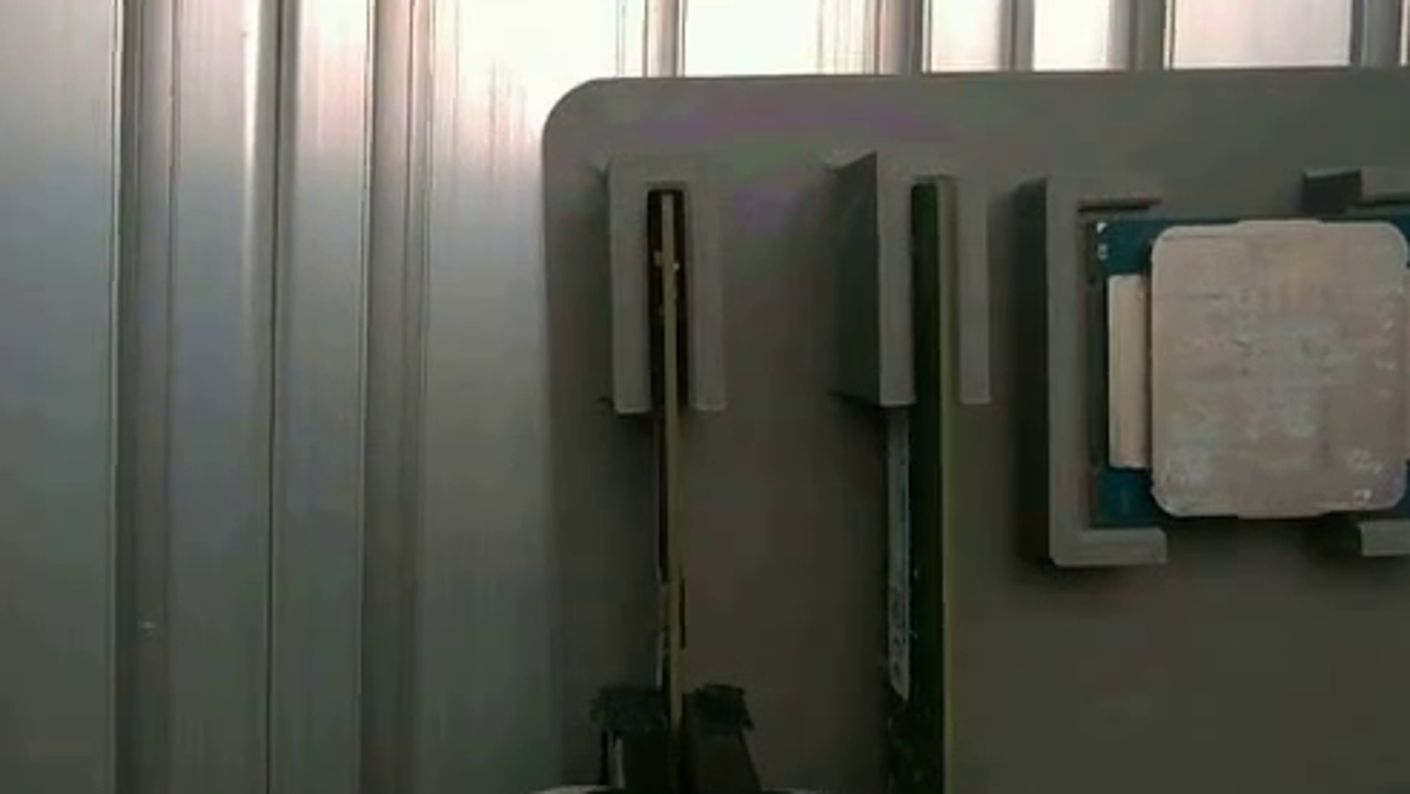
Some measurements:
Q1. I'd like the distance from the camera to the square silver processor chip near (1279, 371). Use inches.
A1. 6.4 inches

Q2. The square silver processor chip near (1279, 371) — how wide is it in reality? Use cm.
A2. 3.8 centimeters

